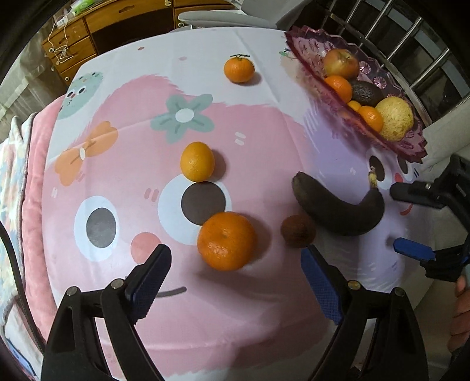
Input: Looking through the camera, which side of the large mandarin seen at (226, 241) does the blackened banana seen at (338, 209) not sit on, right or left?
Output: left
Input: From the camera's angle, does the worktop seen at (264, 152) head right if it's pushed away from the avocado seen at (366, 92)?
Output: no
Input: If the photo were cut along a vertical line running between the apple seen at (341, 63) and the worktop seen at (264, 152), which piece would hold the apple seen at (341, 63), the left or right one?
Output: right
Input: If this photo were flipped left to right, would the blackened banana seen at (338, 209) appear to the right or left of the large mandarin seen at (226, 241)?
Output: left
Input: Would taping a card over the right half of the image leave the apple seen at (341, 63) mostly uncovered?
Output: no
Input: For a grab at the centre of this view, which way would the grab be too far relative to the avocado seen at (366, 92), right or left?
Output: left
